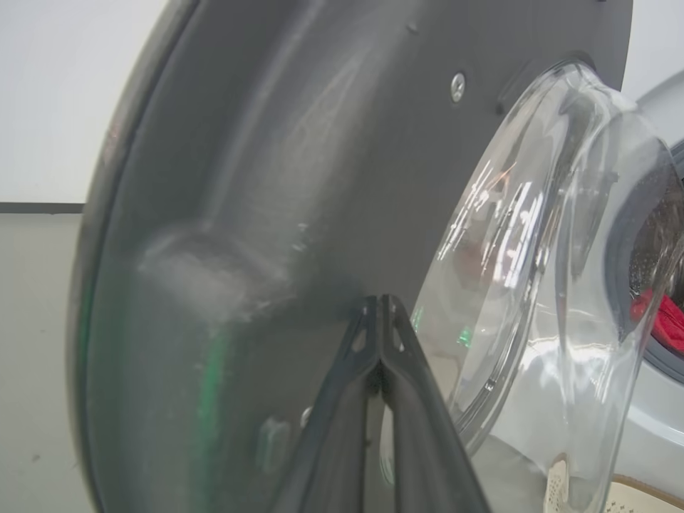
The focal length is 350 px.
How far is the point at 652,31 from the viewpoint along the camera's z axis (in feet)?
1.018

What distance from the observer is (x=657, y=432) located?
405mm

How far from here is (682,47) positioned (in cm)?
29.8

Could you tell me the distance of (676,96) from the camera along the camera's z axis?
0.323 m

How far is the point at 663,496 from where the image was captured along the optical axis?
409 mm

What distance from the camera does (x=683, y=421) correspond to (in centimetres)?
39.3

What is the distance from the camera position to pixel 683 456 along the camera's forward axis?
387mm

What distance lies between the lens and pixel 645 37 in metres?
0.315
